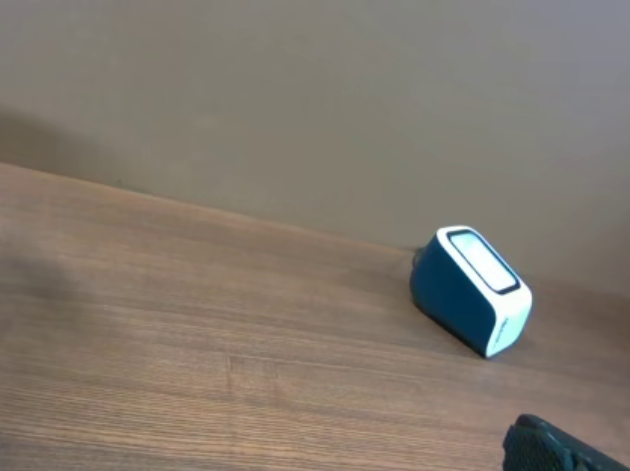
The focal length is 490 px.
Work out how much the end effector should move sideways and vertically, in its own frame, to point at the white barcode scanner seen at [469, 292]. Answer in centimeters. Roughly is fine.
Right 21 centimeters; down 16 centimeters.
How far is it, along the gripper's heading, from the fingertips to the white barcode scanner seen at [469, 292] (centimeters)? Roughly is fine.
36 centimeters.
